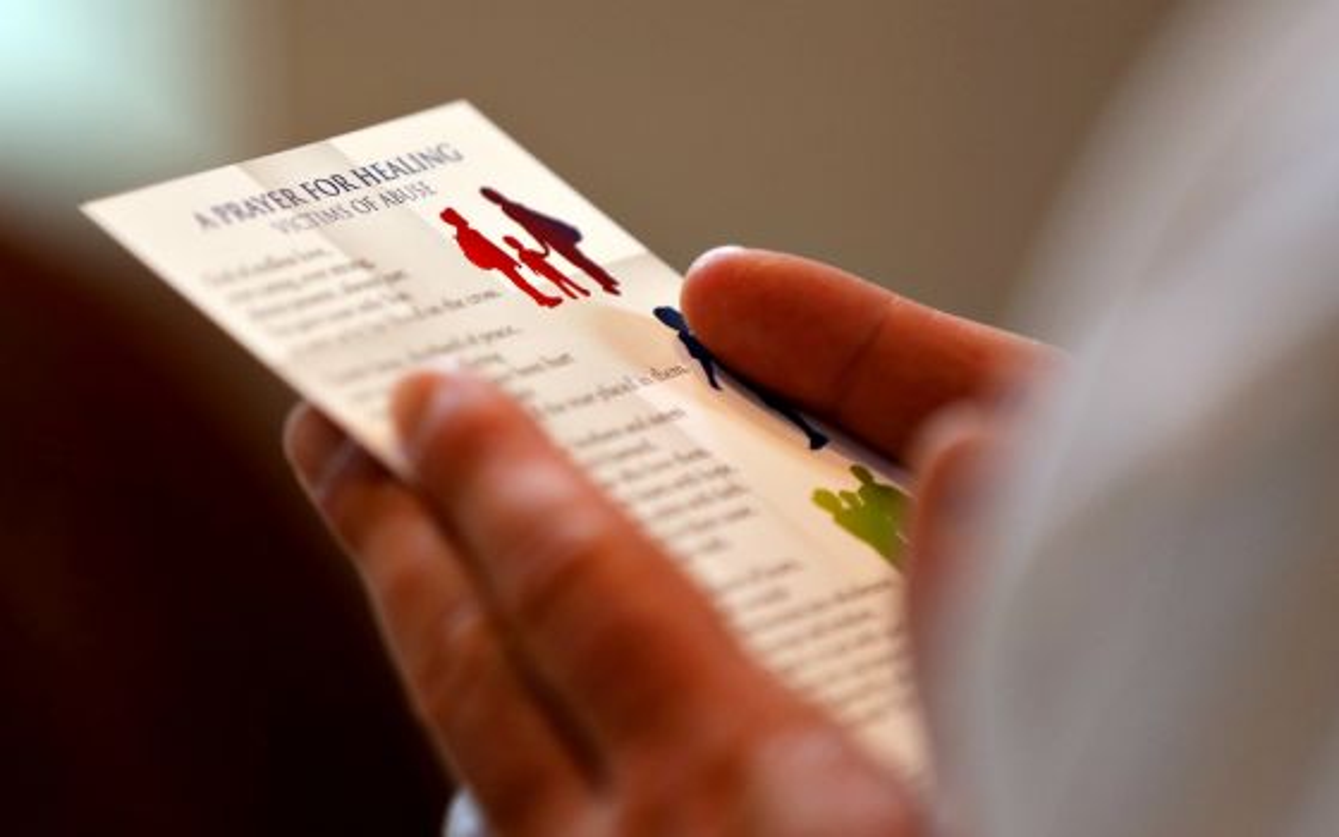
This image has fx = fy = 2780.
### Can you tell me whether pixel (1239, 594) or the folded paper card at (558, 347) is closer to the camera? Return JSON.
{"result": "pixel (1239, 594)"}

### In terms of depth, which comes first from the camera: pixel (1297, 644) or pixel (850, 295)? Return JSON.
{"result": "pixel (1297, 644)"}

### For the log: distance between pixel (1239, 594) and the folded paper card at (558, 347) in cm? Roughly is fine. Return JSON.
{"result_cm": 18}

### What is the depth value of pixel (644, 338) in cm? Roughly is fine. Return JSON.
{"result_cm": 51}

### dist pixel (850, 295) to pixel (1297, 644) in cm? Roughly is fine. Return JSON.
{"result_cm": 18}

